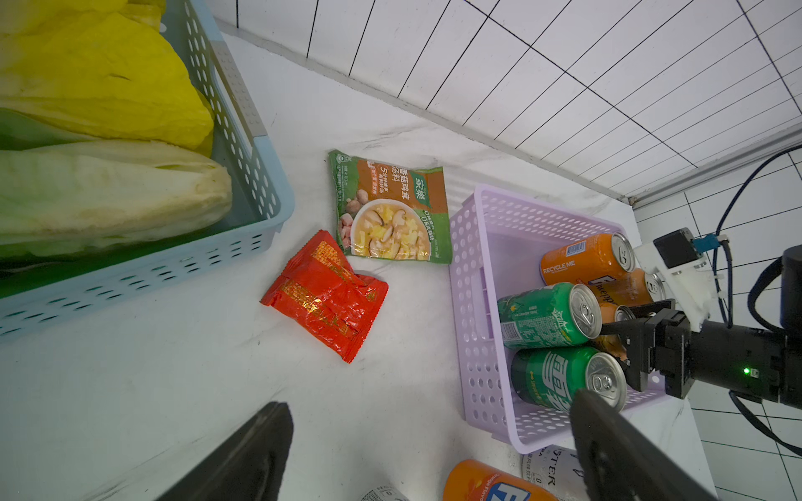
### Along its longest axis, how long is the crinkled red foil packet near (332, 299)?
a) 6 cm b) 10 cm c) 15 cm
b) 10 cm

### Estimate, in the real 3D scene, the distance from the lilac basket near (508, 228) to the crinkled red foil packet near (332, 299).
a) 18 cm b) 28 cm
b) 28 cm

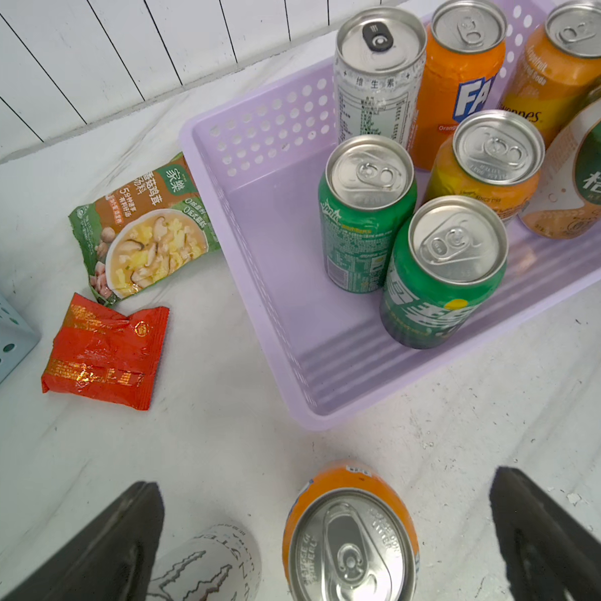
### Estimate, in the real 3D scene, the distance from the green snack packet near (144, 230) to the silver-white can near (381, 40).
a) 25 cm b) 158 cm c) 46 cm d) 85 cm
a) 25 cm

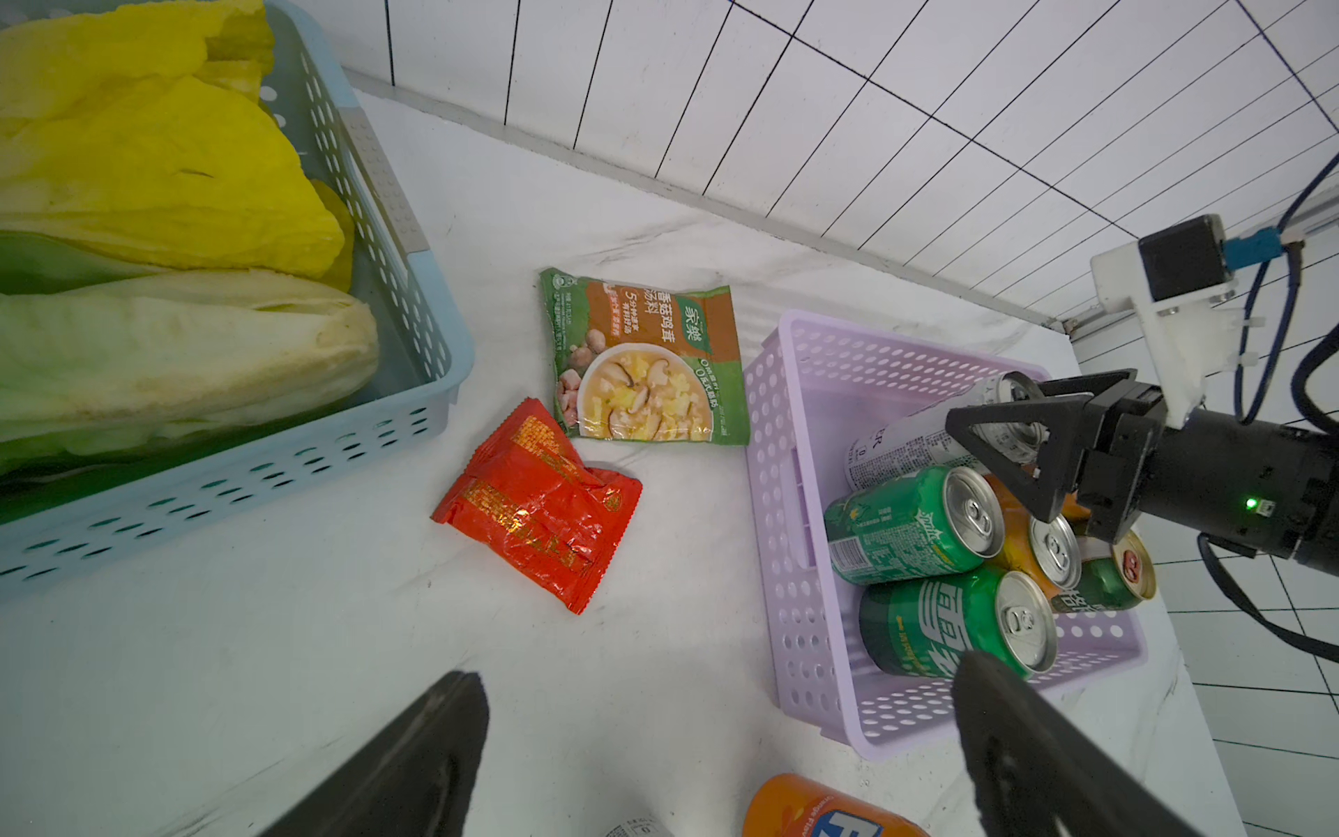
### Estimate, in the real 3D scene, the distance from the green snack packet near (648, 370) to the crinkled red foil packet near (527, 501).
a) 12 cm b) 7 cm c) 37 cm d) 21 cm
a) 12 cm

